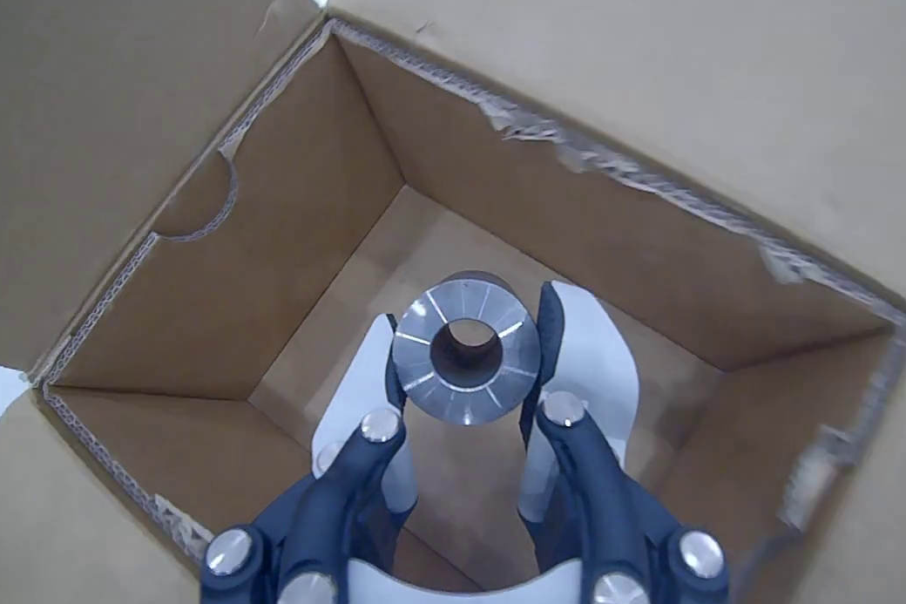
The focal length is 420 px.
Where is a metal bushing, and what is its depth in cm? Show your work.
Position in the image: (440, 370)
Edge pixels: (432, 286), (501, 416)
Apparent size = sqrt((501 - 432)^2 + (416 - 286)^2) = 147 px
Physical size ≈ 3.6 cm
Distance from the camera = focal length * physical size / apparent size = 420 * 3.6 / 147 = 10.3 cm
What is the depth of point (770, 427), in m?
0.20
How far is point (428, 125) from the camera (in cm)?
24.4
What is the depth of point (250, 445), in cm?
26.3
